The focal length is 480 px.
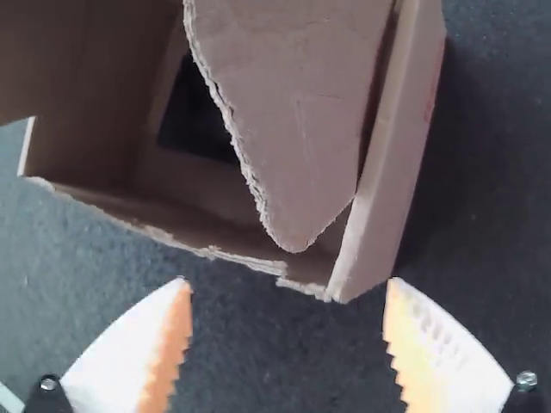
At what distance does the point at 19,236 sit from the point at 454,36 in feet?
1.140

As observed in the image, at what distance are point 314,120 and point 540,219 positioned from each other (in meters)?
0.139

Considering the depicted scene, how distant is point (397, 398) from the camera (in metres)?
0.217

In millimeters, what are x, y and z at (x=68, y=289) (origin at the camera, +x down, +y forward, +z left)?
(53, 308, 155)

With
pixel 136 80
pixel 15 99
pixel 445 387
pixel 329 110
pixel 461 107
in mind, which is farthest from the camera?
pixel 136 80

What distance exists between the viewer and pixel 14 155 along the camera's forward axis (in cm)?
34.4

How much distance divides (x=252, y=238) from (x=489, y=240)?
0.112 meters

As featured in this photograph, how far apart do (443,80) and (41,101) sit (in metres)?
0.202

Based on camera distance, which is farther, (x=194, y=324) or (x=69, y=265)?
(x=69, y=265)

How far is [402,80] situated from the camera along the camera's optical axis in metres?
0.139

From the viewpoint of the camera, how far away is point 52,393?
8.7 centimetres

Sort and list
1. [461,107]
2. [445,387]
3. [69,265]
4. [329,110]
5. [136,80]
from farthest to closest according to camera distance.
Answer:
[69,265] → [136,80] → [461,107] → [329,110] → [445,387]

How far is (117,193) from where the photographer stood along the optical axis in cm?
24.8

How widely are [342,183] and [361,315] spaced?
10.8 cm

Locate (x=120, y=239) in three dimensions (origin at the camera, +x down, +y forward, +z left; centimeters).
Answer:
(1.5, 28.8, 10.3)

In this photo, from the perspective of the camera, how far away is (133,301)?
0.282m

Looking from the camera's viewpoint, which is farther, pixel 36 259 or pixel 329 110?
pixel 36 259

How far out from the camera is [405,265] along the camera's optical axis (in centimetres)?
22.0

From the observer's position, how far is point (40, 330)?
322mm

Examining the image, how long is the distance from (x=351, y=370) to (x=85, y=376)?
0.523 feet

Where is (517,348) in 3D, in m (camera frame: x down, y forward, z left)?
(0.064, 0.195, -0.114)

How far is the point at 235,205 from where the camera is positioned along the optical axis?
0.828 ft

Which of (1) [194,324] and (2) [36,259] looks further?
(2) [36,259]
